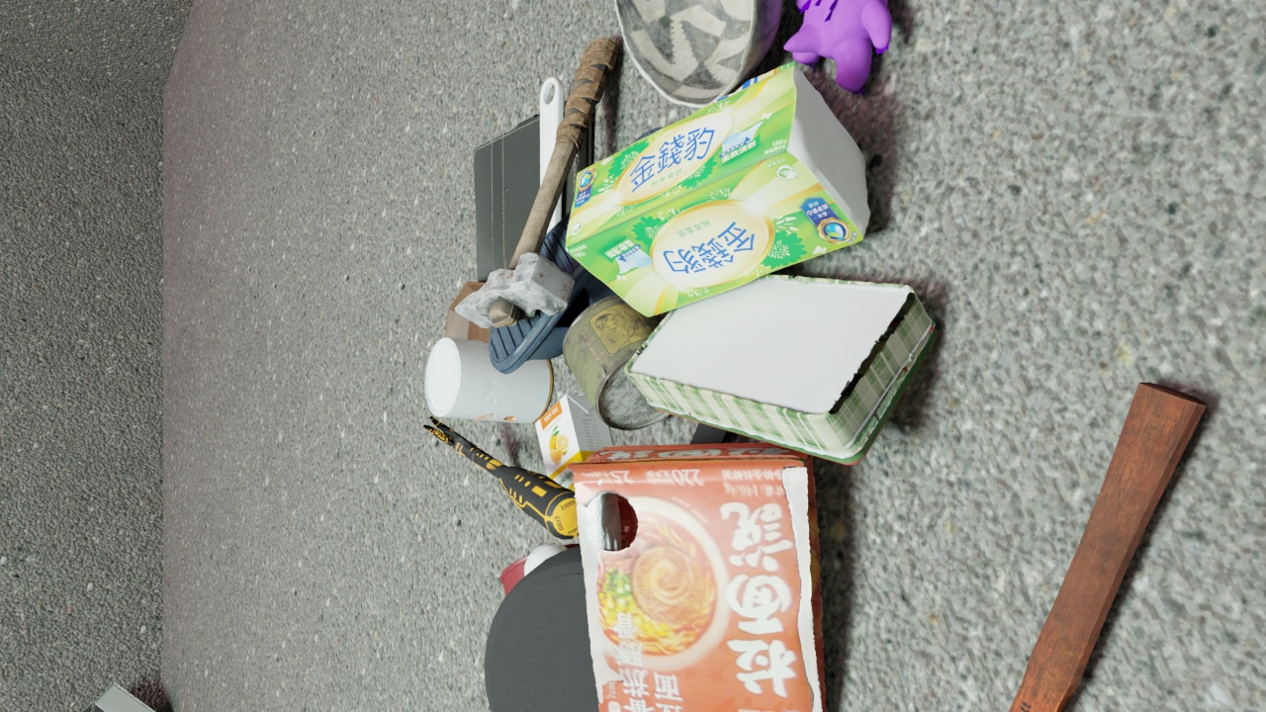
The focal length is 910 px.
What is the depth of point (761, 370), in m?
0.597
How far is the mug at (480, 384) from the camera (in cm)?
92.6
